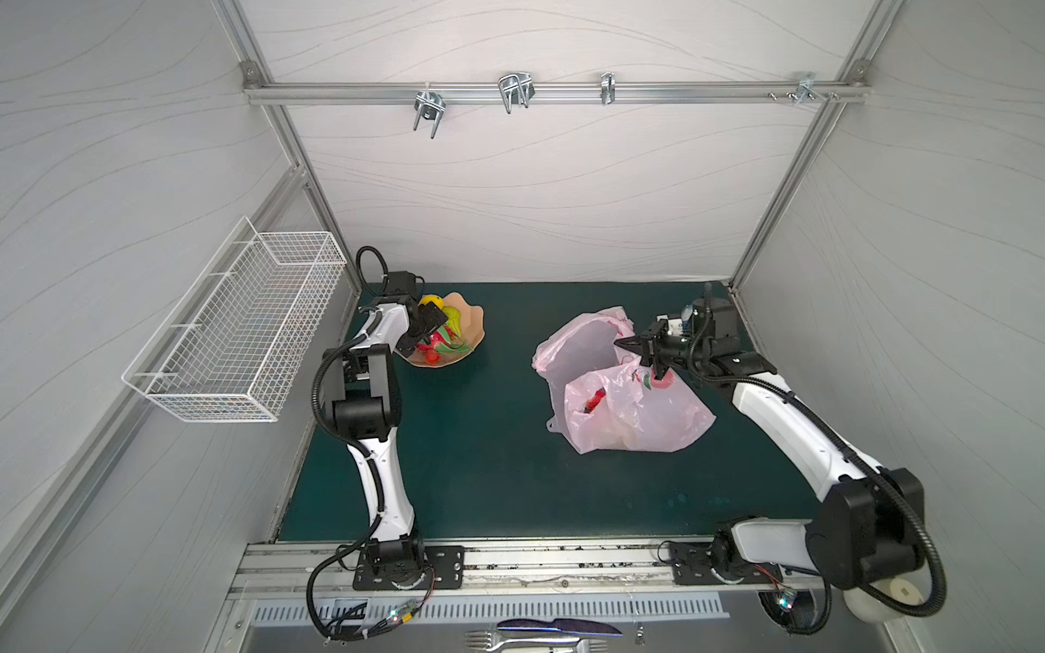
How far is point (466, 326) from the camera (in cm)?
110.9
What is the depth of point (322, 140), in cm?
92.8
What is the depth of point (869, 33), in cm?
76.1
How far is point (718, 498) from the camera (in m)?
0.836
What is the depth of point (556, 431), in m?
0.903
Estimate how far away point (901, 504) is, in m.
0.399
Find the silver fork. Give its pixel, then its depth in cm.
(486, 640), 66.6 cm
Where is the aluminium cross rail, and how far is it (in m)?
(254, 93), 0.796 m
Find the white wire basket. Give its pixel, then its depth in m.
(232, 347), 0.696 m
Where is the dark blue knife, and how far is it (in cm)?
(557, 625), 69.4 cm
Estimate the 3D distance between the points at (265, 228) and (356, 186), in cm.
28.3
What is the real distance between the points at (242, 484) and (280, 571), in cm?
18.1
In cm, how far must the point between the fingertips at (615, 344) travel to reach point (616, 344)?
1.2
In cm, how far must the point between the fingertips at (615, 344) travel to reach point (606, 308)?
14.0
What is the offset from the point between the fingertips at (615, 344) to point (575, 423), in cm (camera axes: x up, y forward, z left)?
-15.8, -0.6, 8.1
